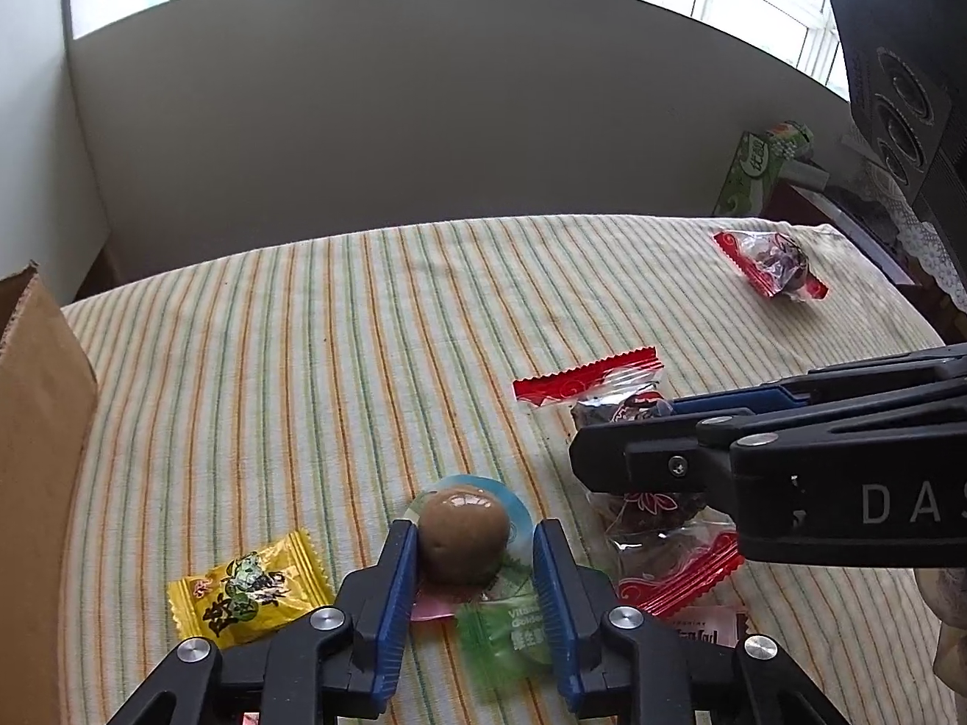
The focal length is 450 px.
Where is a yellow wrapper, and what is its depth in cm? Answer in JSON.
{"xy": [249, 596], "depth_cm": 10.3}
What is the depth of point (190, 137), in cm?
42.1
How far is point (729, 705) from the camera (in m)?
0.059
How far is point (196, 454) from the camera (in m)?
0.134
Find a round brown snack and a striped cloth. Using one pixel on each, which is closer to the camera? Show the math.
Round brown snack: pixel (462, 520), depth ≈ 11.3 cm
Striped cloth: pixel (302, 384), depth ≈ 15.7 cm
Depths: 11.3 < 15.7
Closer: round brown snack
